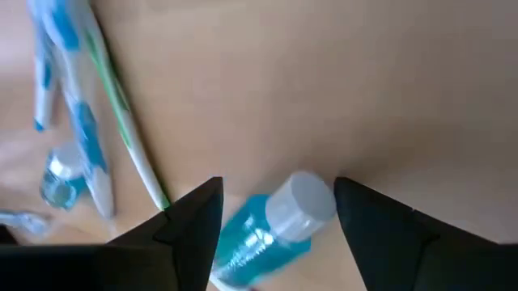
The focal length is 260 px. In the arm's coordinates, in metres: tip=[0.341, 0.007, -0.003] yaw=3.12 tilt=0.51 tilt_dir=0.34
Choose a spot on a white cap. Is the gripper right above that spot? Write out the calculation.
White cap: pixel (301, 204)
Spot straight below the gripper: (282, 188)
Gap right in the picture ≈ 0.011 m
Gap up in the picture ≈ 0.003 m
Picture right, in the arm's axes = (cos(yaw), sin(yaw)) = (cos(3.12), sin(3.12)) = (-1.000, 0.022)
Picture up, in the arm's axes = (-sin(yaw), cos(yaw)) = (-0.022, -1.000)
Move = gap right × picture right + gap up × picture up = 0.011 × (-1.000, 0.022) + 0.003 × (-0.022, -1.000) = (-0.011, -0.003) m
Goal = tip + move = (0.341, 0.007) + (-0.011, -0.003) = (0.330, 0.004) m
Distance to move = √((-0.011)² + (-0.003)²) = 0.011 m
Lined up (within 0.02 m)? 0.011 < 0.02, so yes
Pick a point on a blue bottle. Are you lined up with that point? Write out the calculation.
Blue bottle: pixel (265, 237)
Spot straight below the gripper: (282, 188)
Gap right in the picture ≈ -0.002 m
Gap up in the picture ≈ -0.017 m
Picture right, in the arm's axes = (cos(yaw), sin(yaw)) = (cos(3.12), sin(3.12)) = (-1.000, 0.022)
Picture up, in the arm's axes = (-sin(yaw), cos(yaw)) = (-0.022, -1.000)
Move = gap right × picture right + gap up × picture up = -0.002 × (-1.000, 0.022) + (-0.017) × (-0.022, -1.000) = (0.002, 0.017) m
Goal = tip + move = (0.341, 0.007) + (0.002, 0.017) = (0.343, 0.024) m
Distance to move = √(0.002² + 0.017²) = 0.017 m
Lined up (within 0.02 m)? 0.017 < 0.02, so yes
